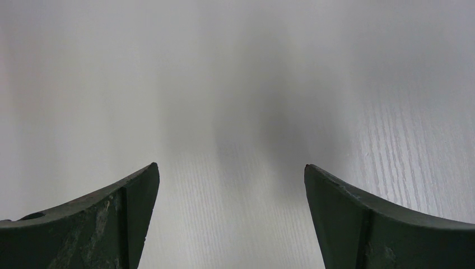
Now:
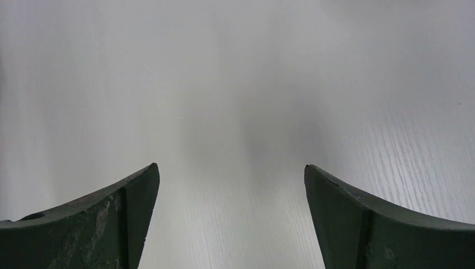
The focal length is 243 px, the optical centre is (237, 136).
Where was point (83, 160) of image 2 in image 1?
[47, 154]
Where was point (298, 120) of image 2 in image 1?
[311, 125]
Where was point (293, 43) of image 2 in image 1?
[310, 24]
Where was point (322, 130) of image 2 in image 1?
[341, 139]
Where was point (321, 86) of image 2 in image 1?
[344, 83]
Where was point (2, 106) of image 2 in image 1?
out of view
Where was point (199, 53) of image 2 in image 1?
[186, 29]
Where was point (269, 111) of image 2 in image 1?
[274, 111]
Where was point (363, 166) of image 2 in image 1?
[389, 189]
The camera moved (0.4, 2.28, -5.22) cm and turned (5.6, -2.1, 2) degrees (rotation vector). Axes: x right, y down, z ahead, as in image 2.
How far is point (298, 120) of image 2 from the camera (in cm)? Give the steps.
In image 1: (311, 125)
Lens distortion: small
With the camera's turn undone = (311, 125) rotated by (-5.6, 2.1, -2) degrees = (321, 146)
Parallax in y = 146 - 120 = 26 px
Pixels from centre = 146 - 136 = 10 px
Depth = (focal length * move down - pixels from centre * move ahead) / parallax = (243 * 2.28 - 10 * (-5.22)) / 26 = (554.04 - (-52.2)) / 26 = 606.24 / 26 = 23.3 cm
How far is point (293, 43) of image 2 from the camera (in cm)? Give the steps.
In image 1: (310, 24)
Lens distortion: small
With the camera's turn undone = (310, 24) rotated by (-5.6, 2.1, -2) degrees = (313, 48)
Parallax in x = 313 - 293 = 20 px
Pixels from centre = 313 - 237 = 76 px
Depth = (focal length * move right - pixels from centre * move ahead) / parallax = (243 * 0.4 - 76 * (-5.22)) / 20 = (97.2 - (-396.72)) / 20 = 493.92 / 20 = 24.7 cm
